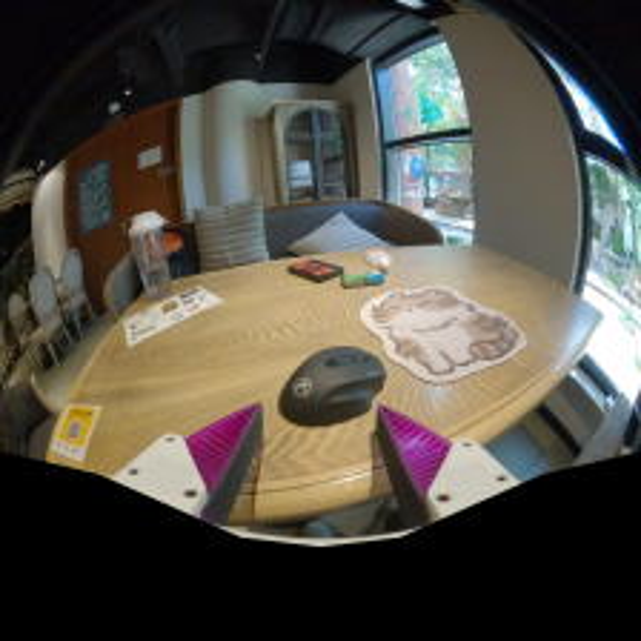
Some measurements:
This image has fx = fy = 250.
The camera sees the black mouse seen at column 336, row 384 at a depth of 22 centimeters.
The black mouse seen at column 336, row 384 is roughly 10 centimeters across.
